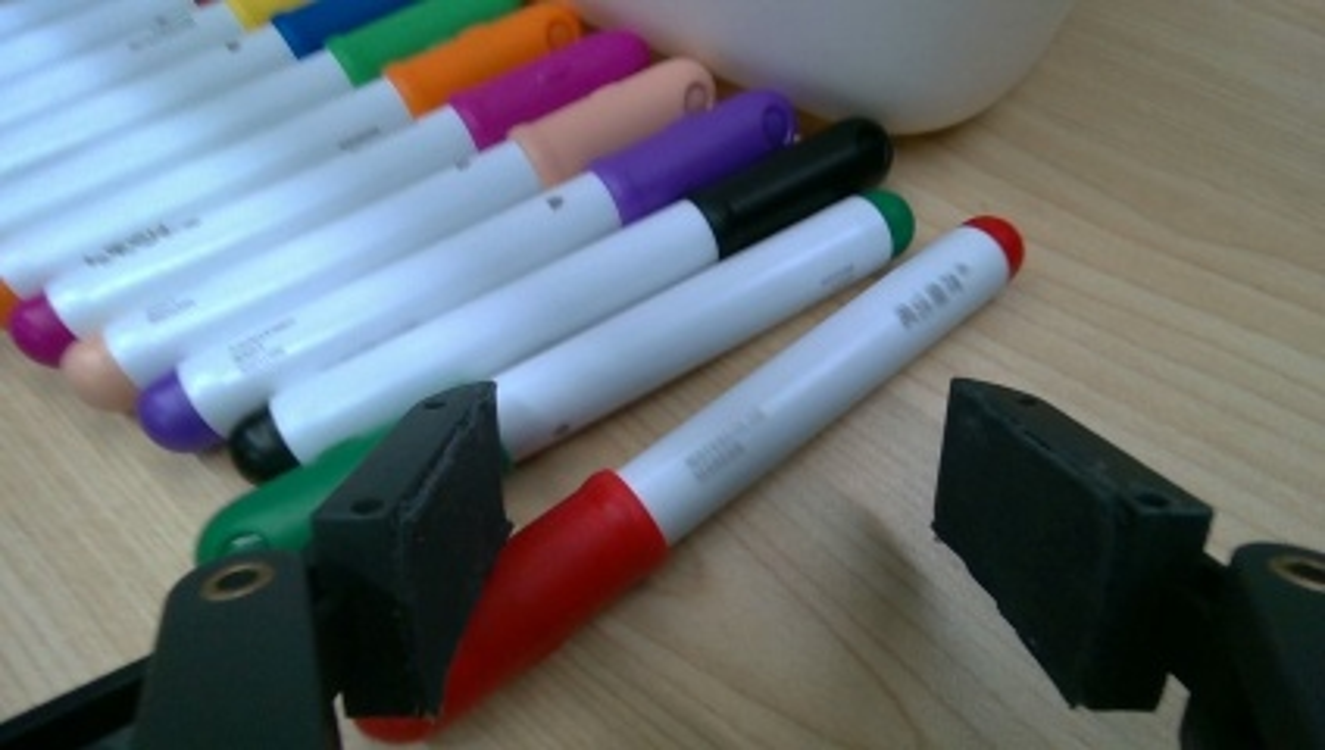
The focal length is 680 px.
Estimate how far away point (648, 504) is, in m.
0.105
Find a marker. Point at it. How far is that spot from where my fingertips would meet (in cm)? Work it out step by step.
Where the fingertips would meet: pixel (715, 415), depth ≈ 11.2 cm
Marker: pixel (114, 364), depth ≈ 11.4 cm
Forward = object depth − fingertip depth = 11.4 − 11.2 = 0.2 cm
Right of the fingertips ≈ -10.2 cm
Down from the fingertips ≈ -0.8 cm
Total distance = √(forward² + right² + down²) = √(0.2² + (-10.2)² + (-0.8)²) = 10.2 cm
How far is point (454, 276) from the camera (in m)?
0.123
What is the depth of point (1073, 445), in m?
0.072
